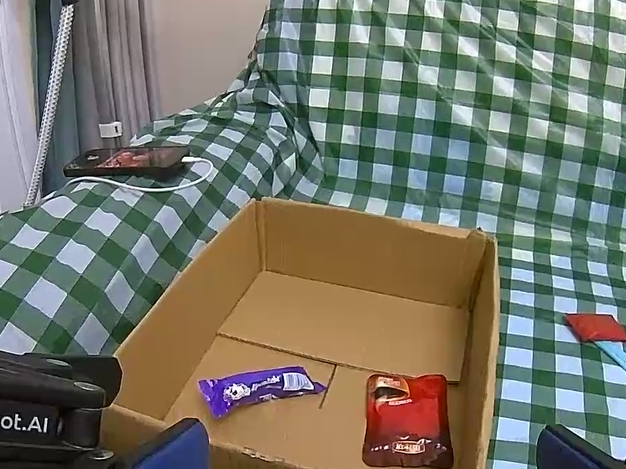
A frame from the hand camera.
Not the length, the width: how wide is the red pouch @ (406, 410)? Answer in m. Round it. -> It's about 0.07 metres across.
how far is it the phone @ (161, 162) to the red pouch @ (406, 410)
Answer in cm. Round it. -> Somewhere around 40 centimetres.
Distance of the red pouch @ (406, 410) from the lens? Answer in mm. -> I'd say 447 millimetres.
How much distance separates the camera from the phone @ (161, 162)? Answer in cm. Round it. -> 55 centimetres from the camera.
